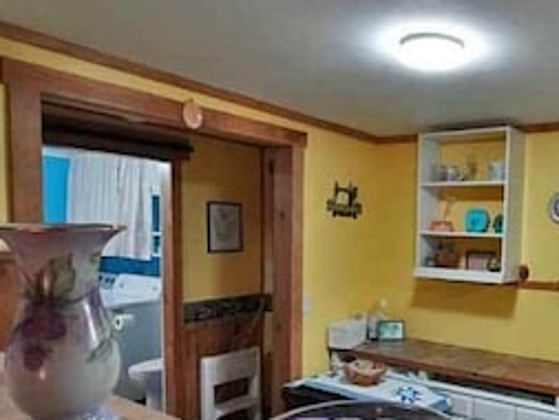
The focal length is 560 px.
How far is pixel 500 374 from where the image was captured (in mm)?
2556

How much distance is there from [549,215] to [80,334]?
2631mm

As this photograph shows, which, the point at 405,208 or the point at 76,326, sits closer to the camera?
the point at 76,326

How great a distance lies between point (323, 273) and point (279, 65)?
141cm

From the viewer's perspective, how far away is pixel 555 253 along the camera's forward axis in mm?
2765

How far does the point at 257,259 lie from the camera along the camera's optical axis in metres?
4.01

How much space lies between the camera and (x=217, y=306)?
378cm

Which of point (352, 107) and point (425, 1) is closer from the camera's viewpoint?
point (425, 1)

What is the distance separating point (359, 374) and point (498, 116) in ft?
5.05

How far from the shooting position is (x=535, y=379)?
2.44 metres

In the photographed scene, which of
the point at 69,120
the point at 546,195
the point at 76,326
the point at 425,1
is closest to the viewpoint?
the point at 76,326

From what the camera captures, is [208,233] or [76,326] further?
[208,233]

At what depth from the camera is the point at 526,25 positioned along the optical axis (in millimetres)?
1550

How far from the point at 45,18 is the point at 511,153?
6.66 ft

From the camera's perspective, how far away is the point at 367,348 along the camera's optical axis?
3233 millimetres

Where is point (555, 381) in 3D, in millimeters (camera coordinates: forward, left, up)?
(2370, -1311, -818)

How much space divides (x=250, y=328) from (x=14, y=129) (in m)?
2.16

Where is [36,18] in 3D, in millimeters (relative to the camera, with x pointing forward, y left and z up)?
(2061, 672, 560)

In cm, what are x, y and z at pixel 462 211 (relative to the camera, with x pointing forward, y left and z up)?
(318, -109, 0)

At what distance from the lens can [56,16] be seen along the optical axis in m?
2.01

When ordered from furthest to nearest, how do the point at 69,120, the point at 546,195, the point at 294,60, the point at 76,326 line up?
the point at 69,120 → the point at 546,195 → the point at 294,60 → the point at 76,326

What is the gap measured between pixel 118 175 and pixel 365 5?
414cm

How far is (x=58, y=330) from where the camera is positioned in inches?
31.4
